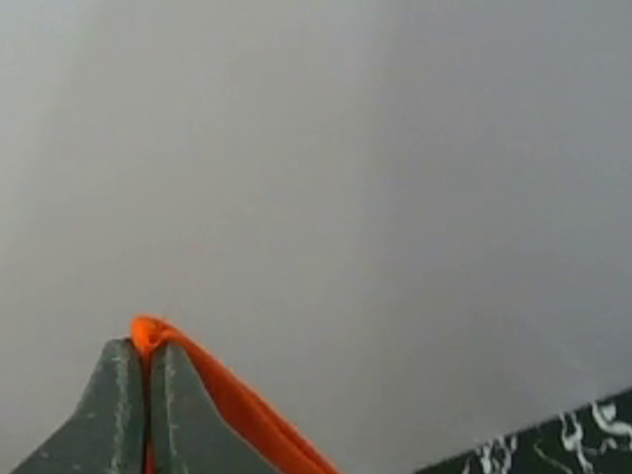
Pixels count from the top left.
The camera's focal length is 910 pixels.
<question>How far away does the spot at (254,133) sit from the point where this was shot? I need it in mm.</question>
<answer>approximately 834 millimeters</answer>
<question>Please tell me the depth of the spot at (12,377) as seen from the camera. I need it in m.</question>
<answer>approximately 0.921 meters</answer>
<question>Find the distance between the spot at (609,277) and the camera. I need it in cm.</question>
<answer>approximately 93.9 centimeters</answer>
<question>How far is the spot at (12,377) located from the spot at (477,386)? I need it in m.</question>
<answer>approximately 0.486 meters</answer>
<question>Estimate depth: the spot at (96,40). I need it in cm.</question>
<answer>approximately 78.1 centimeters</answer>
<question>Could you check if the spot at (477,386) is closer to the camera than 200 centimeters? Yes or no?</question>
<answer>yes</answer>
